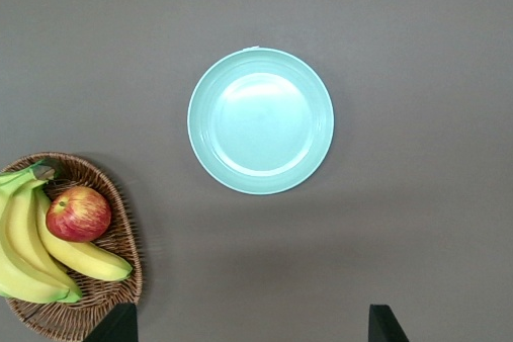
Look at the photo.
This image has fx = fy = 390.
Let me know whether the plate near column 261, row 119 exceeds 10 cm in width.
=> Yes
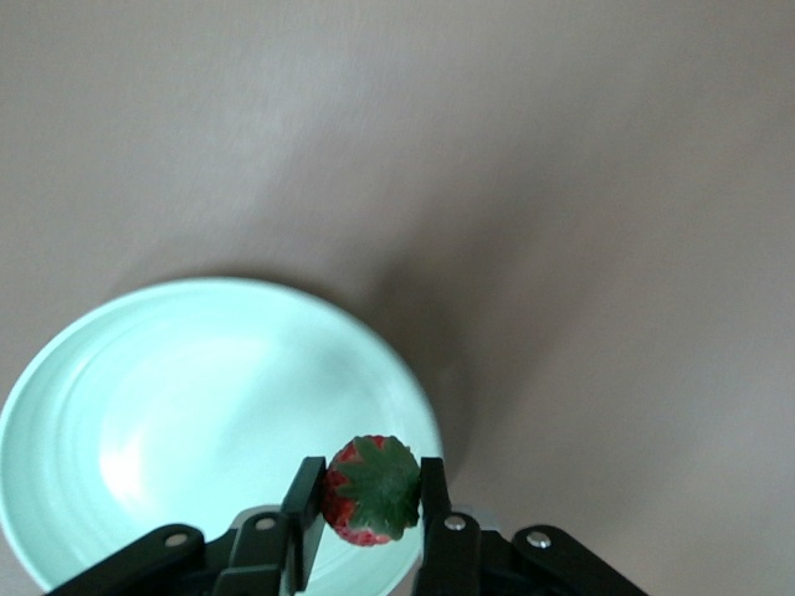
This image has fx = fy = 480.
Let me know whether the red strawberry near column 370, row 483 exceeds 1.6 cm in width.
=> Yes
